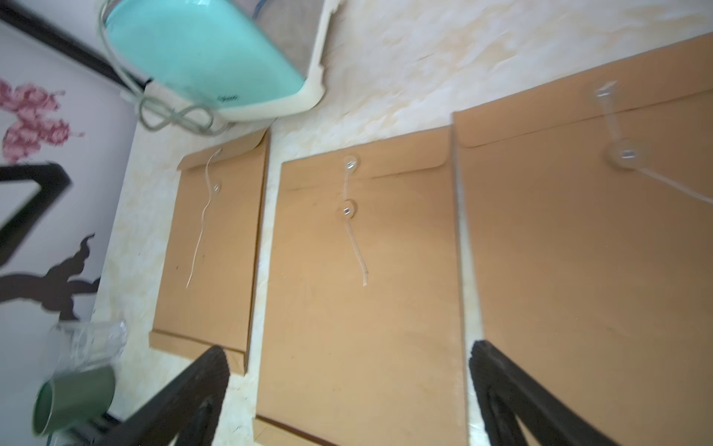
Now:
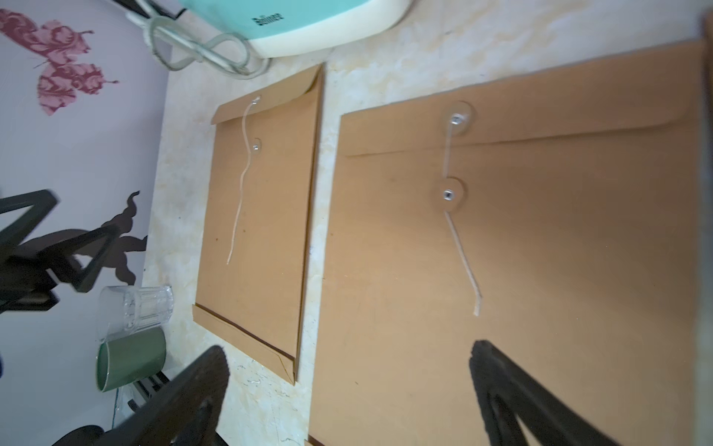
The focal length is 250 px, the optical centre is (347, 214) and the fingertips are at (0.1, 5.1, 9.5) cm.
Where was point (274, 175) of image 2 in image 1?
[231, 208]
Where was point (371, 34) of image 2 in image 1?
[301, 110]
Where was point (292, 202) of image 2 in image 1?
[245, 227]
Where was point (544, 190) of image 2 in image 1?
[393, 203]
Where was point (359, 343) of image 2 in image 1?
[294, 325]
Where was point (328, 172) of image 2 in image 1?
[272, 203]
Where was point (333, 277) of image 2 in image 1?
[275, 280]
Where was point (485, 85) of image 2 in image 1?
[365, 144]
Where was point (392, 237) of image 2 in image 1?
[315, 243]
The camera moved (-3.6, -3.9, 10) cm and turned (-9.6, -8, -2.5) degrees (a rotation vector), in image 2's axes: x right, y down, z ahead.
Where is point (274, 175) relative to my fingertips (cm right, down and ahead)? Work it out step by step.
Match in image 1: (231, 208)
Lens distortion: small, but non-square pixels can throw off triangulation
Estimated depth: about 32.7 cm
Right of the camera: about -9.5 cm
Down from the camera: about -4.8 cm
Offset = (right, down, depth) - fingertips = (-9.5, -4.8, 32.7) - (0.1, 5.1, 9.5) = (-9.6, -9.9, 23.2) cm
Between the fingers? no
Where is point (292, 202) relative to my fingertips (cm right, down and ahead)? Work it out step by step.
Match in image 1: (245, 227)
Lens distortion: small, but non-square pixels can throw off triangulation
Estimated depth: about 30.3 cm
Right of the camera = (x - centre x) * depth / focal length = (292 - 347) * 30.3 / 250 = -6.7 cm
Down from the camera = (y - centre y) * depth / focal length = (202 - 214) * 30.3 / 250 = -1.5 cm
Offset = (right, down, depth) - fingertips = (-6.7, -1.5, 30.3) - (0.1, 5.1, 9.5) = (-6.8, -6.6, 20.8) cm
Between the fingers? no
